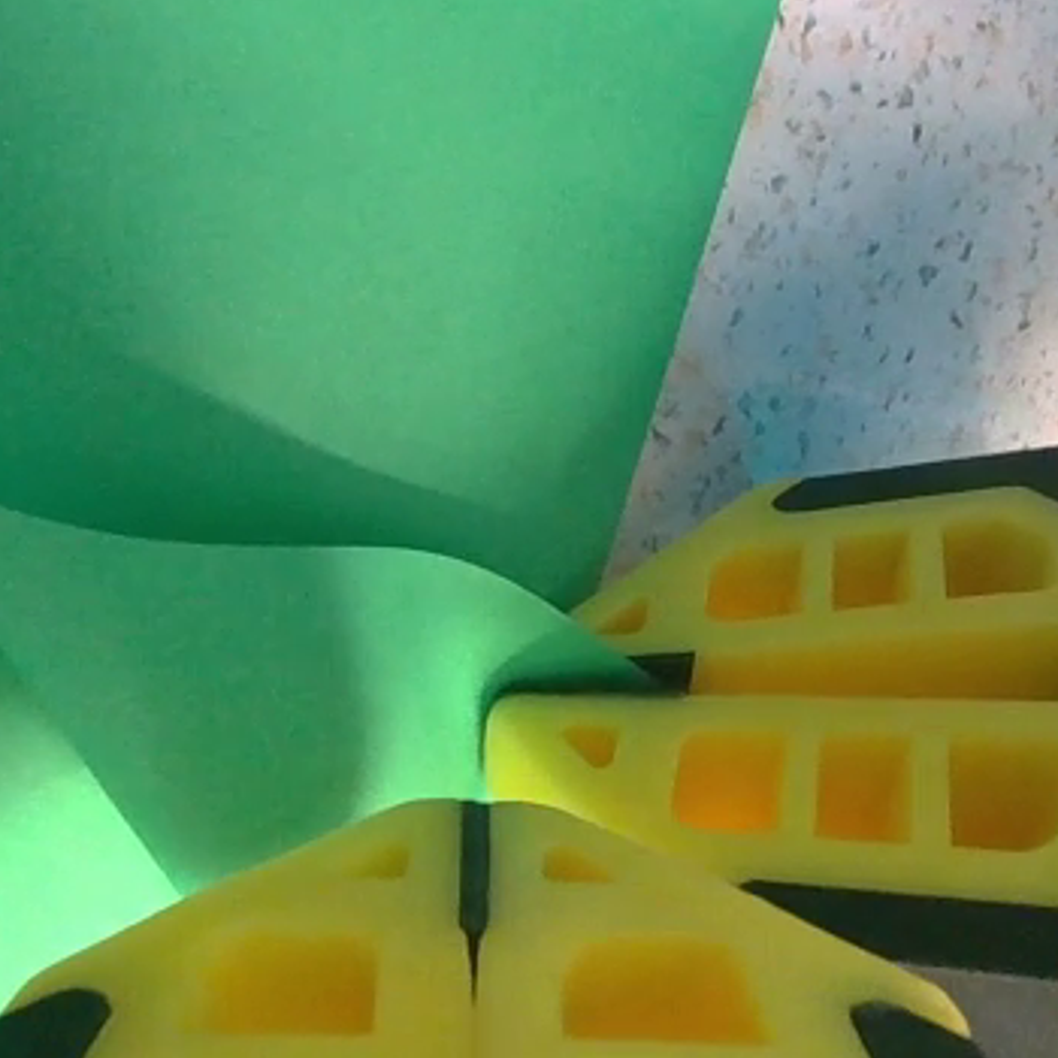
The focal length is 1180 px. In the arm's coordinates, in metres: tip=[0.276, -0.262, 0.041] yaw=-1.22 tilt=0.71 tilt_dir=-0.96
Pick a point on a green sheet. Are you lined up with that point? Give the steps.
Green sheet: at (237, 110)
Going straight down, the gripper lands at: (322, 743)
Offset right in the image ≈ -0.001 m
Offset up in the image ≈ 0.057 m
Image right, in the arm's axes = (cos(yaw), sin(yaw)) = (cos(-1.22), sin(-1.22)) = (0.344, -0.939)
Image up, in the arm's axes = (-sin(yaw), cos(yaw)) = (0.939, 0.344)
Move = offset right · image right + offset up · image up = -0.001 · (0.344, -0.939) + 0.057 · (0.939, 0.344) = (0.053, 0.021) m
Goal = tip + move = (0.276, -0.262) + (0.053, 0.021) = (0.329, -0.241) m
Distance to move = √(0.053² + 0.021²) = 0.057 m
Lined up (within 0.02 m)? 0.057 ≥ 0.02, so no
